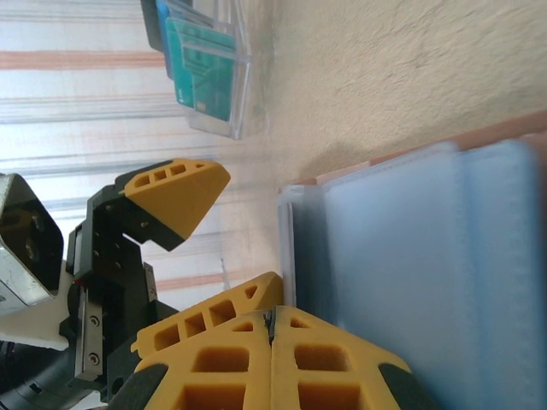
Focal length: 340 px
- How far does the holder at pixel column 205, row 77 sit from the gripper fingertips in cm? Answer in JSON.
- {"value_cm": 23.8}
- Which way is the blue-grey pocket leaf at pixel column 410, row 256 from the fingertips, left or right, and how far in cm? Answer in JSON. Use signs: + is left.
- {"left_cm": -3.1}
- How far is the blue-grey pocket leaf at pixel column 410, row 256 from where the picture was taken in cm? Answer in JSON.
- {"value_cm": 7.6}
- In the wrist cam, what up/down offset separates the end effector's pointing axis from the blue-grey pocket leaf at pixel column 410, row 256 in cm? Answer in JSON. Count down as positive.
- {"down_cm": -2.8}
